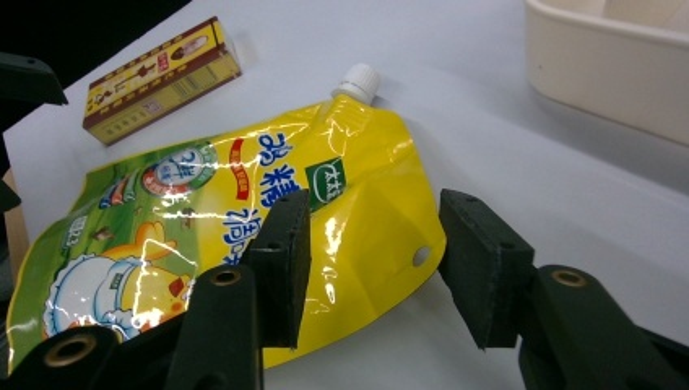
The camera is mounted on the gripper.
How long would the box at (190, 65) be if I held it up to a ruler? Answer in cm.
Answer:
11.9 cm.
